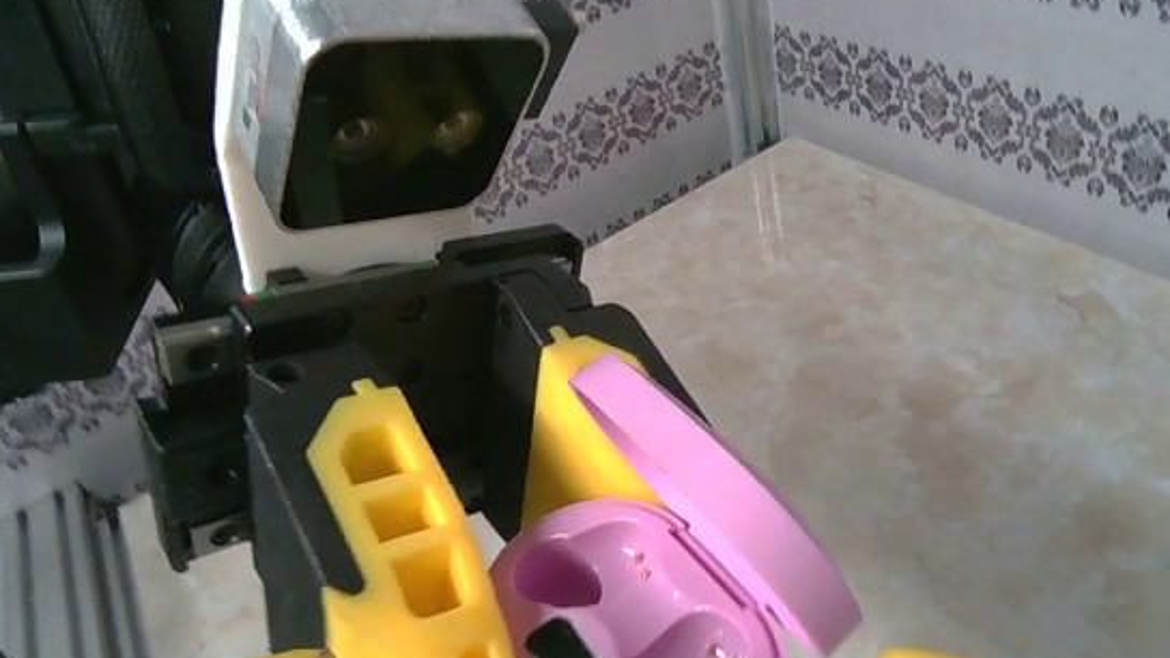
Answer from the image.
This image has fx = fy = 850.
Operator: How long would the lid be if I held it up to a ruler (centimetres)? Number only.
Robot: 5.6
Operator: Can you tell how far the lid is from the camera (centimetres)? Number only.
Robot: 11.9
